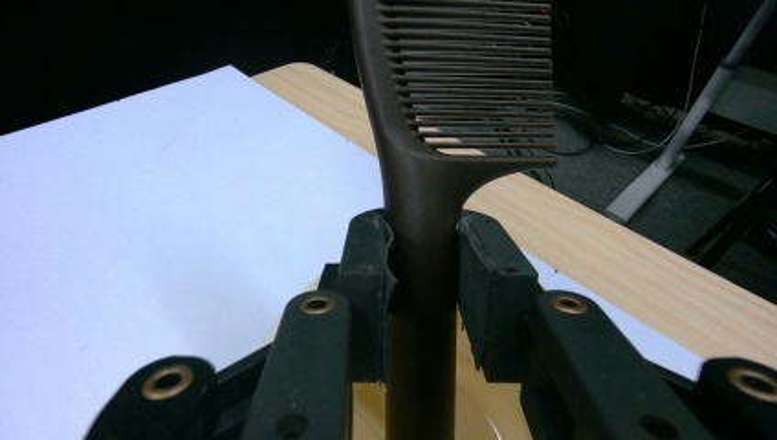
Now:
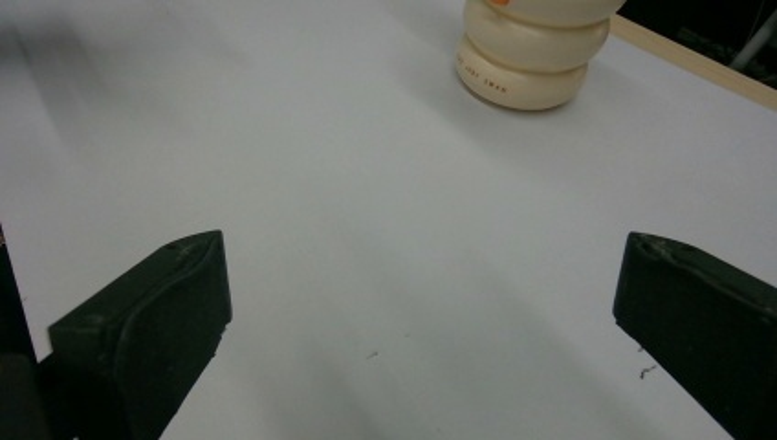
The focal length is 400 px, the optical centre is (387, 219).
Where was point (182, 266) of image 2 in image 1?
on the gripper
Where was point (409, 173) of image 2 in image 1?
out of view
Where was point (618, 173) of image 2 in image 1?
out of view
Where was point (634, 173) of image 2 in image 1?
out of view
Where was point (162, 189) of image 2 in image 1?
out of view
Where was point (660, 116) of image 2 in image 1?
out of view
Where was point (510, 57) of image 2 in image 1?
out of view
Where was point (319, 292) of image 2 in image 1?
out of view
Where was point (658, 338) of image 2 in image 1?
on the gripper
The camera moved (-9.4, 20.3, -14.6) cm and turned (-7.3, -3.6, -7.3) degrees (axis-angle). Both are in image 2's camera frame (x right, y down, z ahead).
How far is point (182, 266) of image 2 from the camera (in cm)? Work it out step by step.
In image 1: it moves with the camera, so can't triangulate
Estimated depth ≈ 7.0 cm
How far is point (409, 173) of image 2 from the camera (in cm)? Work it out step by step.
In image 1: out of view, so can't triangulate
Estimated depth ≈ 25.7 cm
